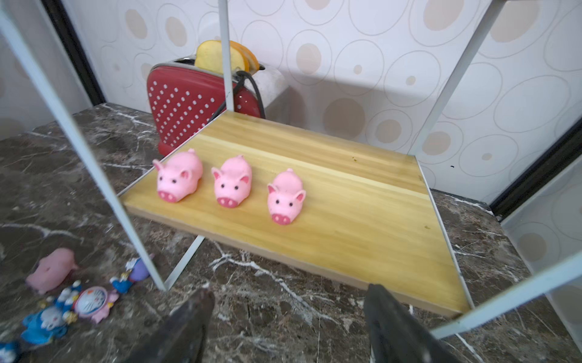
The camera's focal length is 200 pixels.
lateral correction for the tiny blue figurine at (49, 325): Left
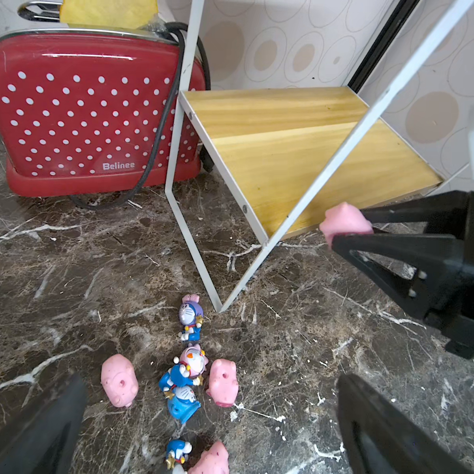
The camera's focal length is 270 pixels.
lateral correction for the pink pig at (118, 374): Left
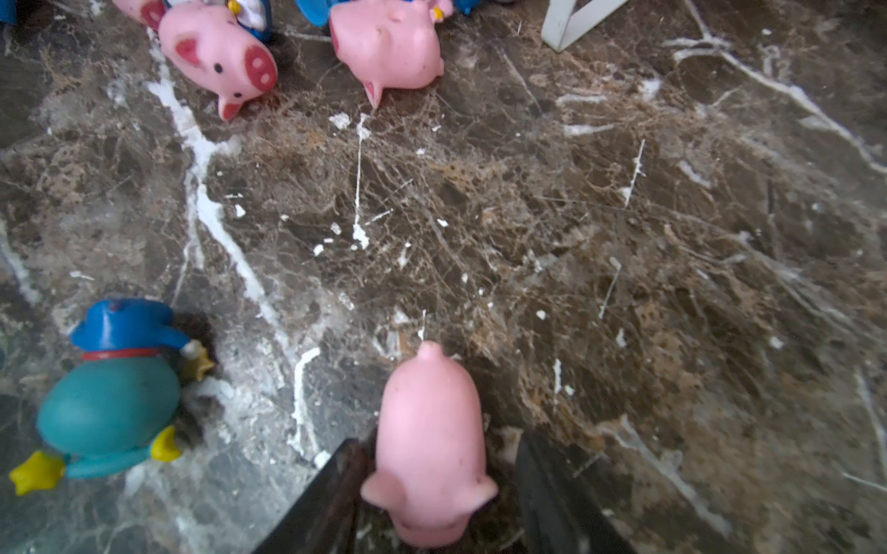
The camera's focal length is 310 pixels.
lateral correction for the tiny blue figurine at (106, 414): Left
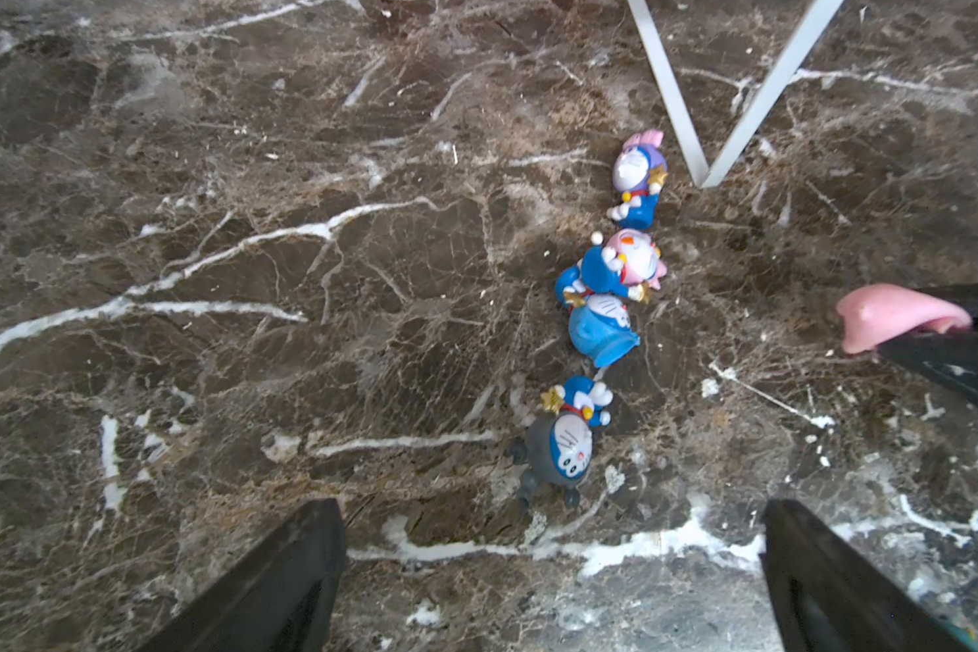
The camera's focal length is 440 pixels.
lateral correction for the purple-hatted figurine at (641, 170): Right
